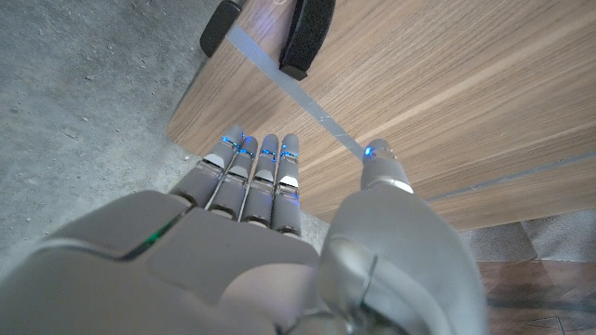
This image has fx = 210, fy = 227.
> Let me know the depth of pixel <132, 151>. Measure in cm. Round it. Answer in JSON.
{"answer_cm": 30}
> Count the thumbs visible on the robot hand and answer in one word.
One
> Give me the depth of the point at <308, 34>. Measure in cm. Round it. Answer in JSON.
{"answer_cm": 19}
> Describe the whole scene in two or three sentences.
A grey robotic hand with small blue lights on its fingers reaches toward a wooden surface with light strips of tape across it. Dark objects rest near the top edge of the wood. A rough grey floor is visible on the left, with reddish-brown flooring at the lower right.
> Looking at this photo, what's the depth of pixel <490, 190>, in cm? Round it. Answer in JSON.
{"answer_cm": 41}
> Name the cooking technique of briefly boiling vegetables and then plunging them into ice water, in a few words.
Blanching
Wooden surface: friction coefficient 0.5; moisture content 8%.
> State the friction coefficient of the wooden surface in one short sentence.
The wooden surface has a friction coefficient of 0.5.
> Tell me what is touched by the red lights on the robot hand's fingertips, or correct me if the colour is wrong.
The fingertip lights are blue, not red.
> Tell me whether pixel <507, 180> is closer to the camera than the wooden table at <446, 102>. Answer in JSON.
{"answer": false}
